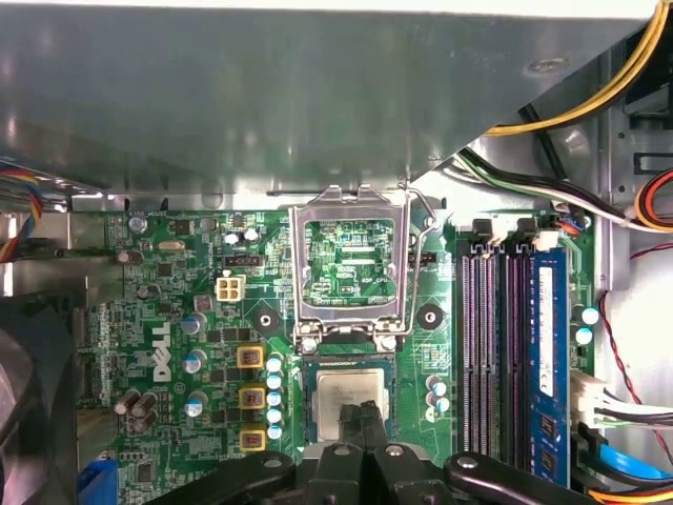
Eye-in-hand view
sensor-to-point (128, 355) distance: 19 centimetres.
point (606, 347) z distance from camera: 21 centimetres.
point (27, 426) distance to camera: 13 centimetres.
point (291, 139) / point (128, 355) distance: 14 centimetres.
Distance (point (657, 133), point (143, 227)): 25 centimetres.
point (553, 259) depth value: 17 centimetres.
